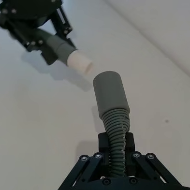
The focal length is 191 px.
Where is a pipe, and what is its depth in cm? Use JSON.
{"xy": [117, 127], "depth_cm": 16.8}
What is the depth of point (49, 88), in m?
0.33
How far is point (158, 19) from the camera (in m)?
0.54
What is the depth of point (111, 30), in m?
0.53
